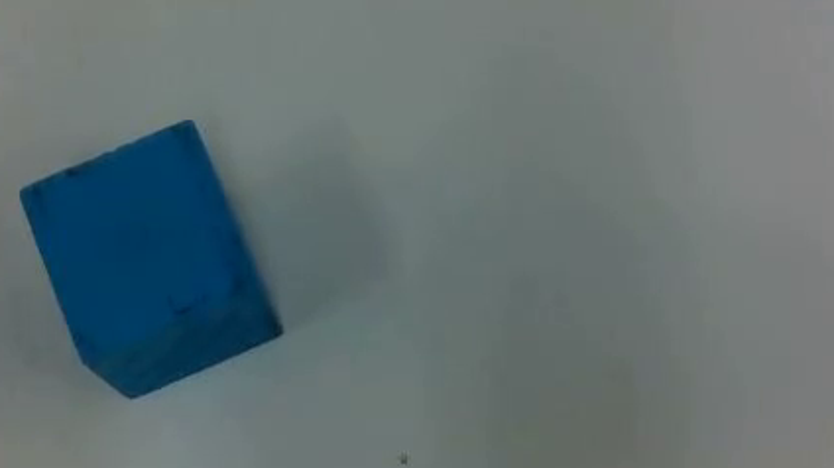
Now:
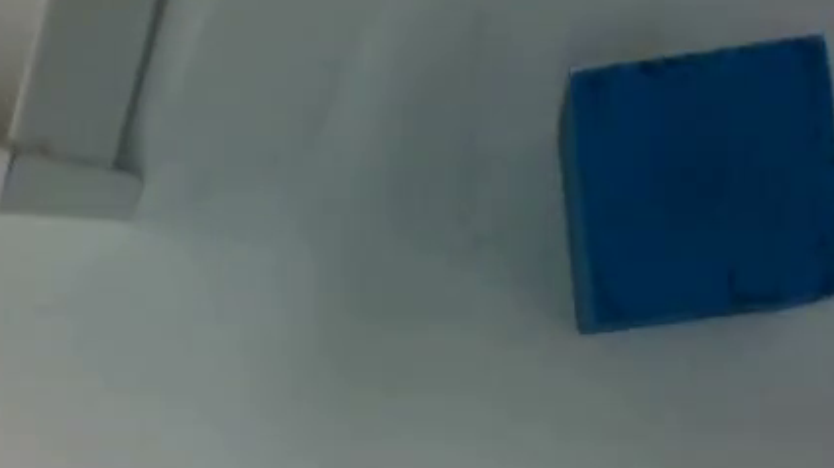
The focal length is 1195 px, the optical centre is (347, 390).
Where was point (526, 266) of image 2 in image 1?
[75, 361]
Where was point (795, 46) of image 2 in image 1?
[172, 132]
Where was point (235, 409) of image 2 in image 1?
out of view
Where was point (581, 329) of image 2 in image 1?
[125, 395]
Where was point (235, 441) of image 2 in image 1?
out of view
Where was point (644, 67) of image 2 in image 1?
[70, 173]
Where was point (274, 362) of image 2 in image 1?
out of view
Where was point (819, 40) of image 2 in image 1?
[189, 123]
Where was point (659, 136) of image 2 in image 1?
[92, 216]
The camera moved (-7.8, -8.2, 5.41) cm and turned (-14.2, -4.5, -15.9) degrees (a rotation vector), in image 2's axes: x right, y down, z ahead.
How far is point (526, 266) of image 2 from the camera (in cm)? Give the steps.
In image 1: (75, 361)
Lens distortion: small
With the camera's turn undone = (75, 361) rotated by (14.2, 4.5, 15.9) degrees = (222, -1)
Shift in x = 222 - 526 = -304 px
Pixels from centre = 222 - 347 = -125 px
Depth = (focal length * move right - pixels from centre * move ahead) / shift = (1195 * (-7.8) - (-125) * 5.41) / (-304) = (-9321 - (-676.25)) / (-304) = -8644.75 / (-304) = 28.4 cm
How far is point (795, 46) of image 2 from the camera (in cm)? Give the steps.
In image 1: (172, 132)
Lens distortion: small
With the camera's turn undone = (172, 132) rotated by (14.2, 4.5, 15.9) degrees = (382, -226)
Shift in x = 382 - 795 = -413 px
Pixels from centre = 382 - 347 = 35 px
Depth = (focal length * move right - pixels from centre * move ahead) / shift = (1195 * (-7.8) - 35 * 5.41) / (-413) = (-9321 - 189.35) / (-413) = -9510.35 / (-413) = 23.0 cm
